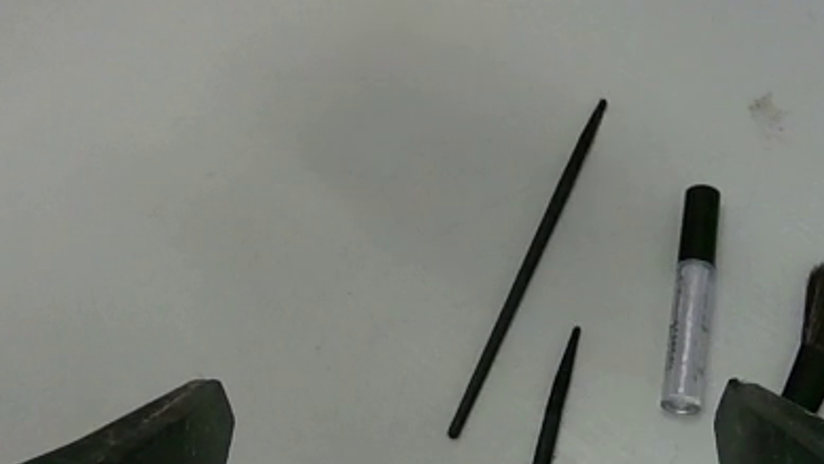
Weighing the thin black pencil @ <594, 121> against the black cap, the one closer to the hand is the black cap.
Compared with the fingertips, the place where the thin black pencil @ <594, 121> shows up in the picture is higher.
